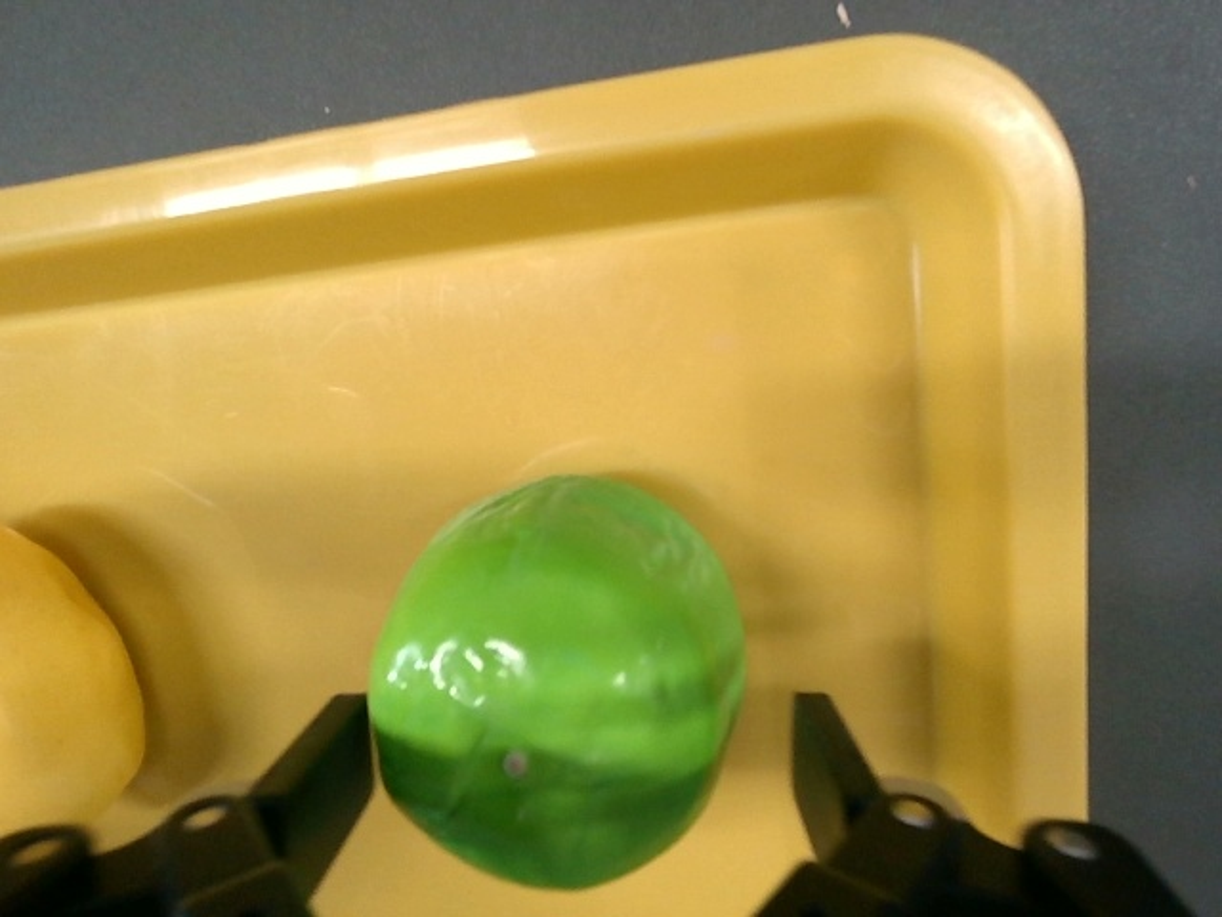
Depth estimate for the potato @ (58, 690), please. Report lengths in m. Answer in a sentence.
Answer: The potato @ (58, 690) has a depth from the camera of 0.176 metres.
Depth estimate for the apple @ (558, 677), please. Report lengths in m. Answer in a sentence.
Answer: The apple @ (558, 677) has a depth from the camera of 0.122 metres.
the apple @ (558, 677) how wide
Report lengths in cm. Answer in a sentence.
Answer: A gripper closing on the apple @ (558, 677) needs an opening of about 6.6 centimetres.
